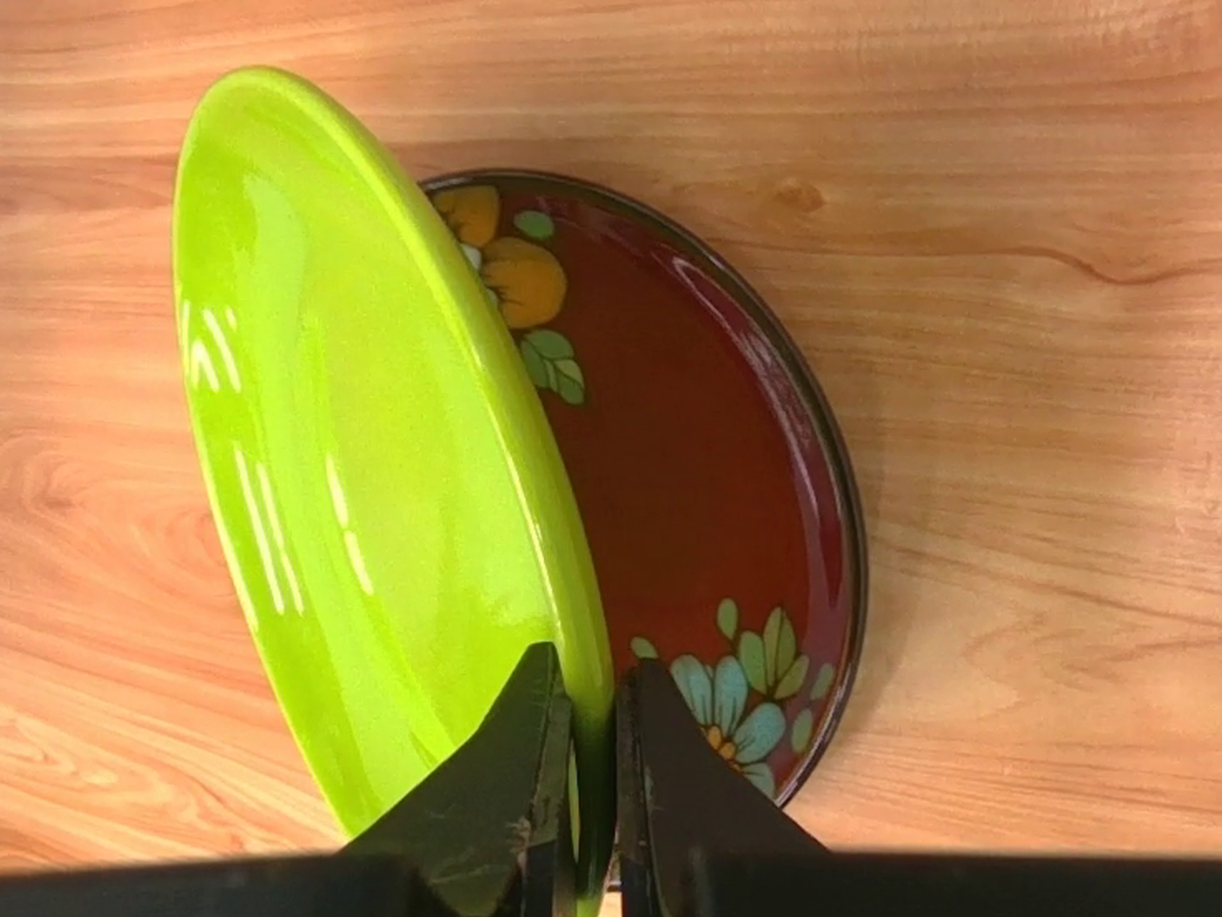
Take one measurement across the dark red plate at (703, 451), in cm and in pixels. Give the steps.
True span ≈ 12.8 cm
Opposite edges: (581, 183), (813, 766)
Span in pixels = √((813 − 581)² + (766 − 183)²) = 627 px
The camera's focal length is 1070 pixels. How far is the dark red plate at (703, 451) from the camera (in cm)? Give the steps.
Distance = focal length × true span / span in pixels = 1070 × 12.8 / 627 = 21.8 cm
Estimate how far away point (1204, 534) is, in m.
0.188
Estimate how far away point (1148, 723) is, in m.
0.200
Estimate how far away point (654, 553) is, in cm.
20.3
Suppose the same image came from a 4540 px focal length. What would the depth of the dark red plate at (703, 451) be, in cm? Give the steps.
Distance = focal length × true span / span in pixels = 4540 × 12.8 / 627 = 92.7 cm
